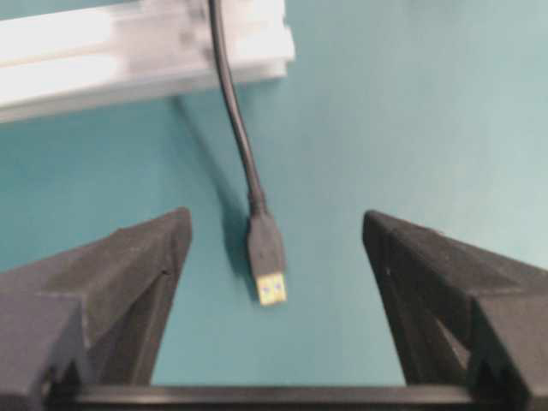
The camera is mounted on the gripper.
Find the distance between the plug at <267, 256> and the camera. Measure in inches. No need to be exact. 10 inches.
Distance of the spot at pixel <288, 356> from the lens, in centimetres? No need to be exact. 25 centimetres.
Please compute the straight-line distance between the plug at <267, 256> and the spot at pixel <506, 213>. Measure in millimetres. 128 millimetres.
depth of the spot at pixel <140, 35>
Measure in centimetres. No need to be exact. 22 centimetres.
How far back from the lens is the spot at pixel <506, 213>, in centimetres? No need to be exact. 28 centimetres.
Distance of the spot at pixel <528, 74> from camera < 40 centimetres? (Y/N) Y.
